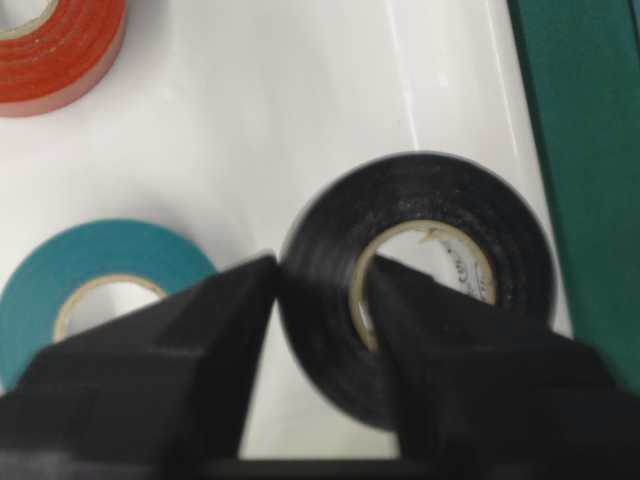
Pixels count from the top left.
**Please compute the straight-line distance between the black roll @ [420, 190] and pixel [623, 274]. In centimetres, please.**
They're about 16.3 cm apart.

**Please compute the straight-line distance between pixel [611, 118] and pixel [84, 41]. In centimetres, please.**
They're about 20.5 cm apart.

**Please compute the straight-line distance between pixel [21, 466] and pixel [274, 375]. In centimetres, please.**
They're about 15.1 cm apart.

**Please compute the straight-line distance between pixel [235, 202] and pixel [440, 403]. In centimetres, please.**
They're about 15.0 cm apart.

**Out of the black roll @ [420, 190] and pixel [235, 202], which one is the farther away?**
My answer is pixel [235, 202].

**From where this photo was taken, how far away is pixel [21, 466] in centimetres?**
About 7.8 cm from the camera.

